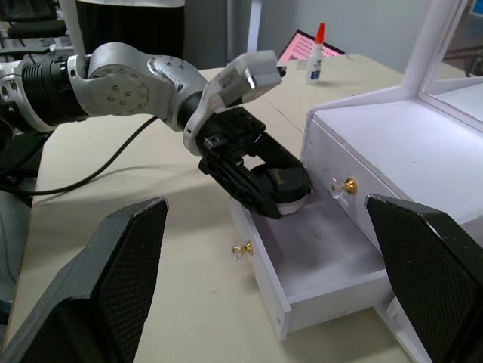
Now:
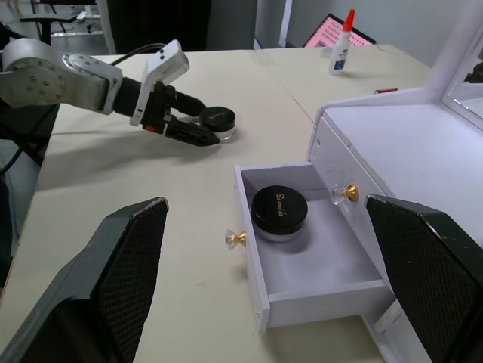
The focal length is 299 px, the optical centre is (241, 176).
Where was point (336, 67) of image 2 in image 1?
[312, 77]
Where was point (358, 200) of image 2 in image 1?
[357, 192]
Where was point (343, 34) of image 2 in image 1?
[316, 46]
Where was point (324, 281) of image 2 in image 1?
[331, 276]
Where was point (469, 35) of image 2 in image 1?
[436, 36]
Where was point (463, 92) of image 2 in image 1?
[436, 87]
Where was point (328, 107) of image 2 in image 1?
[317, 110]
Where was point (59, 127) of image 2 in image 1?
[47, 154]
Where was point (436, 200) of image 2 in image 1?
[430, 182]
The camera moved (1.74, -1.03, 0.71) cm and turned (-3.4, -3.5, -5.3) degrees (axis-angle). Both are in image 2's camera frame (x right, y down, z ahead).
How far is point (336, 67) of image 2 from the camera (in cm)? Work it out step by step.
Same point in image 1: (312, 77)
Lens distortion: small
Without the rotation = (312, 77) rotated by (3.4, 3.5, 5.3) degrees = (343, 63)
Parallax in x = 343 - 336 = 7 px, too small to triangulate
Estimated depth ~ 64.2 cm
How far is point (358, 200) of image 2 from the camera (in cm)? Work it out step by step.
Same point in image 1: (357, 192)
Lens distortion: small
Without the rotation = (357, 192) rotated by (3.4, 3.5, 5.3) degrees = (377, 186)
Parallax in x = 377 - 358 = 19 px
Pixels from centre = 377 - 241 = 136 px
Depth = (focal length * move right - pixels from centre * move ahead) / parallax = (299 * 1.74 - 136 * 0.71) / 19 = (520.26 - 96.56) / 19 = 423.7 / 19 = 22.3 cm
